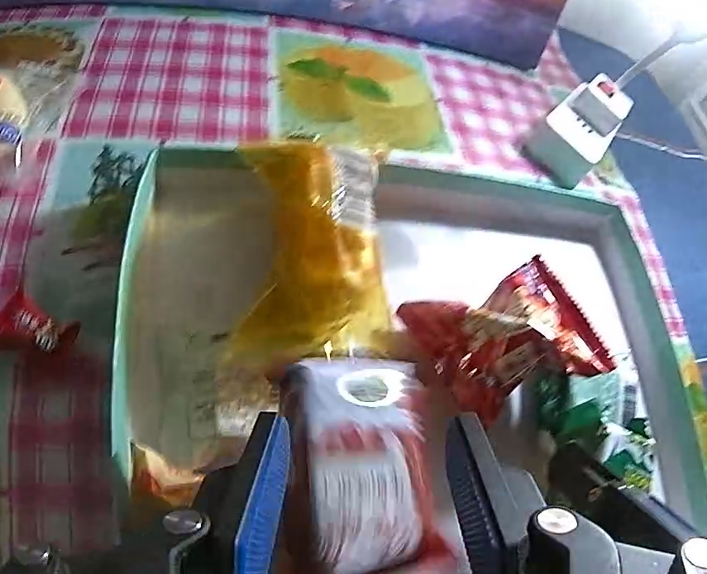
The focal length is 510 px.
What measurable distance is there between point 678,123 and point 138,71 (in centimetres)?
55.5

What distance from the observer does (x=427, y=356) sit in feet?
0.77

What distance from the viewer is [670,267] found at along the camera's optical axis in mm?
346

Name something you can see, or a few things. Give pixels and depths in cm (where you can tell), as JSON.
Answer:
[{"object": "small red candy", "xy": [30, 326], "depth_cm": 18.3}, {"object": "blurred red biscuit packet", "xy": [360, 473]}]

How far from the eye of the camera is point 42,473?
0.17 meters

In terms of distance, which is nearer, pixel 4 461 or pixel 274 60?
pixel 4 461

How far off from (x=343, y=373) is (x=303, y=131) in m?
0.18

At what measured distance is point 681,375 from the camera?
256mm

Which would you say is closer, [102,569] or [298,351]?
[102,569]

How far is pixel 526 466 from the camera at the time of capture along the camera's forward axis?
0.23 m

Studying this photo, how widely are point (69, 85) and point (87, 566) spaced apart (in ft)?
0.95

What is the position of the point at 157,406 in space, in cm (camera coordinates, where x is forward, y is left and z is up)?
(19.3, 8.0, -4.8)

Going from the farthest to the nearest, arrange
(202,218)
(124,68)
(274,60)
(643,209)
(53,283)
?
(643,209) → (274,60) → (124,68) → (202,218) → (53,283)

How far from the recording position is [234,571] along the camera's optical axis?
6.9 cm

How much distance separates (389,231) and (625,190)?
233 millimetres

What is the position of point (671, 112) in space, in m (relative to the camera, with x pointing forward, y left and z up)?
(0.491, -0.374, 0.210)

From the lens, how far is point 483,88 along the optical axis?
1.226 feet

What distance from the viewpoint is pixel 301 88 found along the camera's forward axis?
0.31 metres
